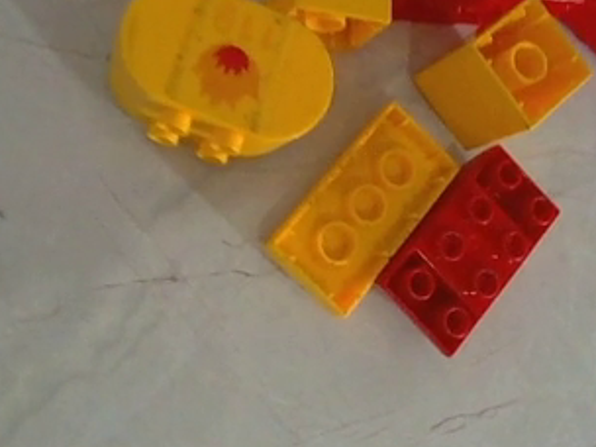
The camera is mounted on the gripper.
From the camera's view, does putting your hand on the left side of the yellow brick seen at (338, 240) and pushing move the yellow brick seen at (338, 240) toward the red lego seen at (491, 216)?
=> yes
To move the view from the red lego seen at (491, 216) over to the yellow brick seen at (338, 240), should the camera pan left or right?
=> left
